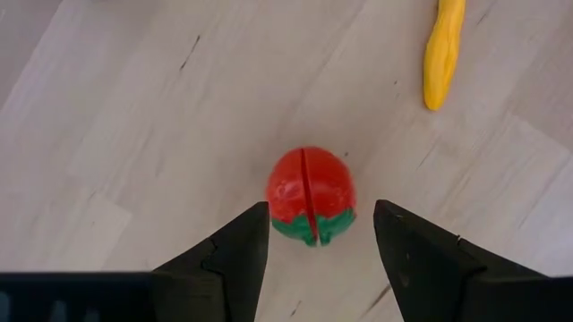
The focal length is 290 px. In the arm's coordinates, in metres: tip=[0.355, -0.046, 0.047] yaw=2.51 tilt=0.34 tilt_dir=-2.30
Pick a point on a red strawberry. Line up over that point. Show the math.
Red strawberry: at (312, 195)
Spot straight below the gripper: (313, 210)
Offset right in the image ≈ -0.001 m
Offset up in the image ≈ 0.006 m
Image right, in the arm's axes = (cos(yaw), sin(yaw)) = (cos(2.51), sin(2.51)) = (-0.807, 0.590)
Image up, in the arm's axes = (-sin(yaw), cos(yaw)) = (-0.590, -0.807)
Move = offset right × image right + offset up × image up = -0.001 × (-0.807, 0.590) + 0.006 × (-0.590, -0.807) = (-0.003, -0.005) m
Goal = tip + move = (0.355, -0.046) + (-0.003, -0.005) = (0.352, -0.051) m
Distance to move = √((-0.003)² + (-0.005)²) = 0.006 m
Lined up to begin with (within 0.02 m)? 0.006 < 0.02, so yes
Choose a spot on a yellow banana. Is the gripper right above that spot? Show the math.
Yellow banana: at (443, 52)
Spot straight below the gripper: (313, 210)
Offset right in the image ≈ 0.068 m
Offset up in the image ≈ 0.075 m
Image right, in the arm's axes = (cos(yaw), sin(yaw)) = (cos(2.51), sin(2.51)) = (-0.807, 0.590)
Image up, in the arm's axes = (-sin(yaw), cos(yaw)) = (-0.590, -0.807)
Move = offset right × image right + offset up × image up = 0.068 × (-0.807, 0.590) + 0.075 × (-0.590, -0.807) = (-0.099, -0.020) m
Goal = tip + move = (0.355, -0.046) + (-0.099, -0.020) = (0.256, -0.066) m
Distance to move = √((-0.099)² + (-0.020)²) = 0.101 m
Lined up (within 0.02 m)? 0.101 ≥ 0.02, so no
